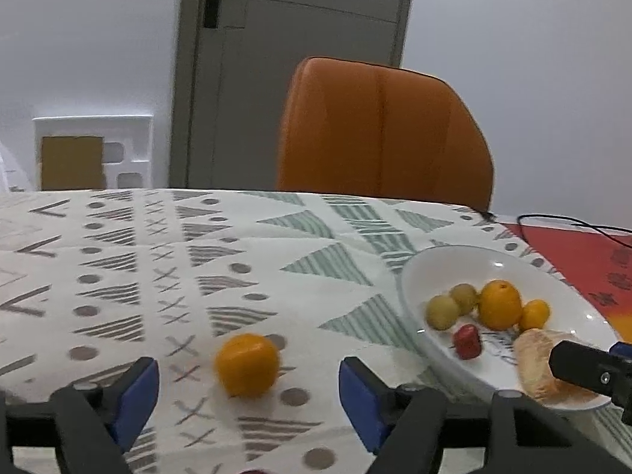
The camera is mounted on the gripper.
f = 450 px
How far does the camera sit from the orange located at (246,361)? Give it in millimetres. About 246mm.
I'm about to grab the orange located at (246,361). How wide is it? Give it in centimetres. About 3.7cm.
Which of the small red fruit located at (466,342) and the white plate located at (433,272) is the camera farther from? The white plate.
